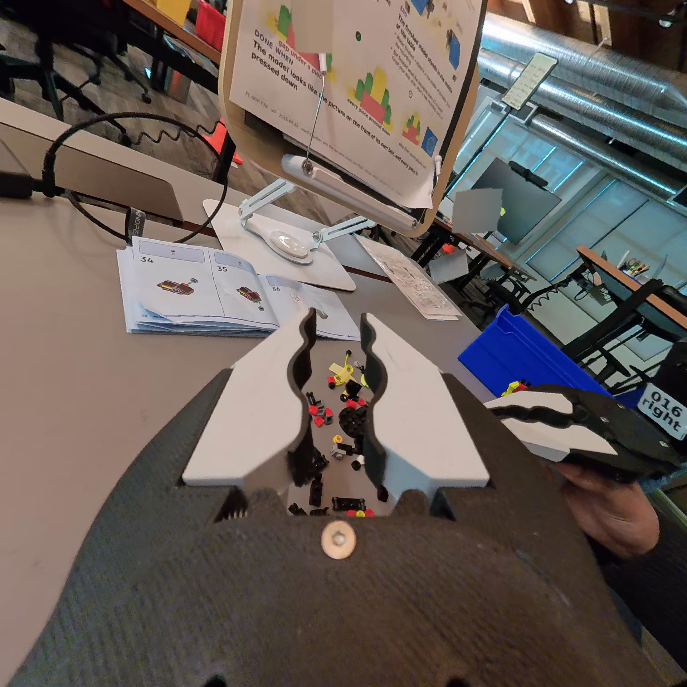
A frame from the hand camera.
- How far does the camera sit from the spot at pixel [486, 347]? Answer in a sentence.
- The camera sees the spot at pixel [486, 347] at a depth of 50.4 cm.
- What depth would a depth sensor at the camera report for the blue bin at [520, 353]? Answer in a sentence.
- Relative to the camera, the blue bin at [520, 353] sits at a depth of 47.4 cm.
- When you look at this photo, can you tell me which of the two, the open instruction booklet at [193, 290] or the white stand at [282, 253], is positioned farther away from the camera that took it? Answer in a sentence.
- When the open instruction booklet at [193, 290] and the white stand at [282, 253] are compared by camera distance, the farther is the white stand.
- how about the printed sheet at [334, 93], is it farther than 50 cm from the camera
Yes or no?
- no
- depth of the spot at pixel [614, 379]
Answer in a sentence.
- Seen from the camera, the spot at pixel [614, 379] lies at a depth of 179.3 cm.
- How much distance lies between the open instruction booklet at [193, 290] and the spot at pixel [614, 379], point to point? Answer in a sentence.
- As the crow flies, the open instruction booklet at [193, 290] to the spot at pixel [614, 379] is 239.5 cm.
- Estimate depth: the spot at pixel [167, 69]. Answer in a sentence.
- Measured from the camera, the spot at pixel [167, 69] is 289.0 cm away.
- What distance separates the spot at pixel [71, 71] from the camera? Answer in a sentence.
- The picture puts the spot at pixel [71, 71] at a depth of 201.5 cm.
